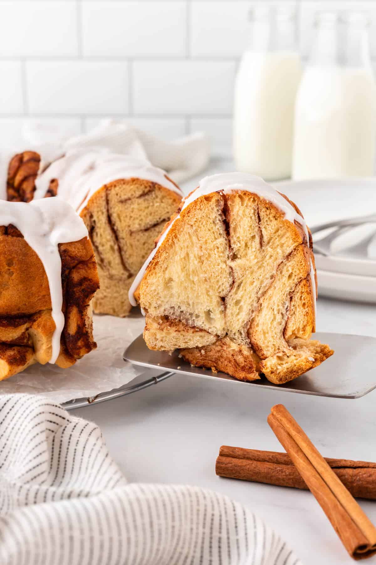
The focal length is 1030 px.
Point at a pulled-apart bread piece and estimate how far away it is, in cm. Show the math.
Location: (234, 283)
Edge pixels: (209, 178), (256, 378)
Apparent span = √((256 − 209)² + (378 − 178)²) = 205 px
True span ≈ 10.0 cm
Depth = focal length × true span / apparent span = 1030 × 10.0 / 205 = 50.2 cm
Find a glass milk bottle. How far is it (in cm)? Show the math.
Location: (267, 95)
Edge pixels: (260, 175), (274, 7)
Apparent span = √((274 − 260)² + (175 − 7)²) = 169 px
True span ≈ 14.0 cm
Depth = focal length × true span / apparent span = 1030 × 14.0 / 169 = 85.3 cm
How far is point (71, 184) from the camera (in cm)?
62.4
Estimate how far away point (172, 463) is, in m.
0.46
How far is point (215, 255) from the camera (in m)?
0.50
